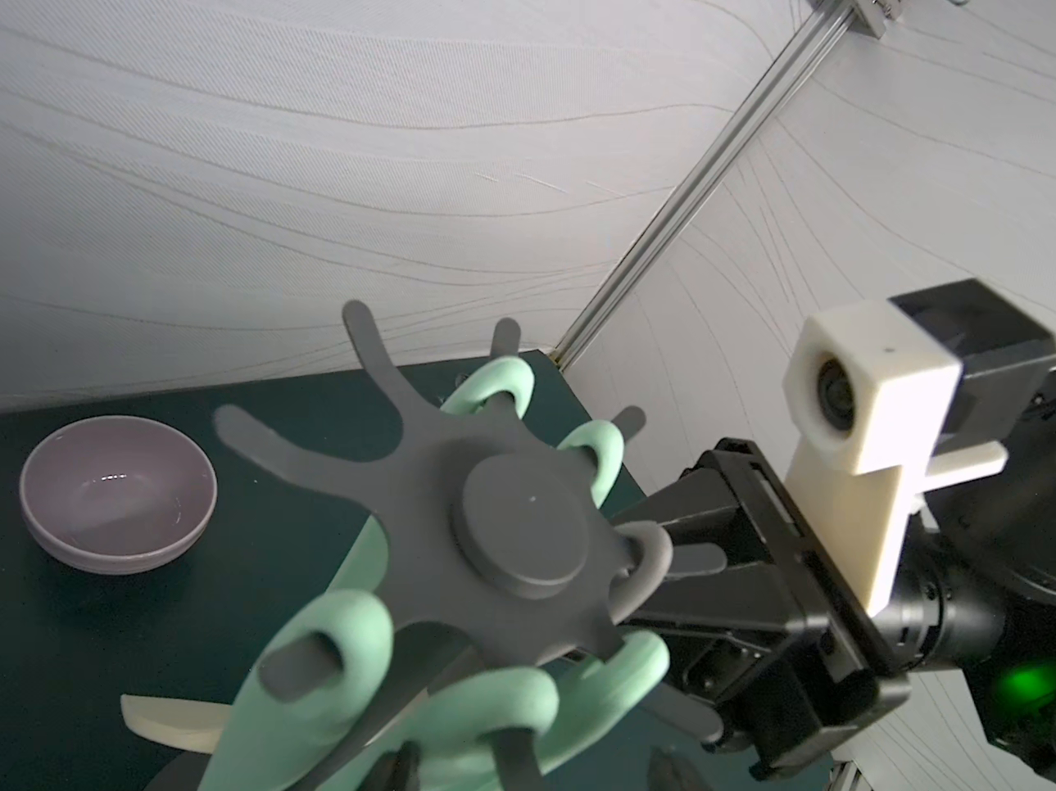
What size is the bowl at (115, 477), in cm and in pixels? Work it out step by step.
Actual size ≈ 11.8 cm
Edges: (117, 415), (117, 574)
Size in pixels = 574 − 415 = 159 px
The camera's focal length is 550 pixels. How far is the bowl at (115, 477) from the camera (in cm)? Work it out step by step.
Depth = focal length × actual size ÷ size in pixels = 550 × 11.8 ÷ 159 = 40.8 cm
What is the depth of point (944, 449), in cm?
15.6
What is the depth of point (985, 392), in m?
0.143
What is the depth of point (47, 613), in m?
0.379
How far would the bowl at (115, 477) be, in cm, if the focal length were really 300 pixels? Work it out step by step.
Depth = focal length × actual size ÷ size in pixels = 300 × 11.8 ÷ 159 = 22.3 cm
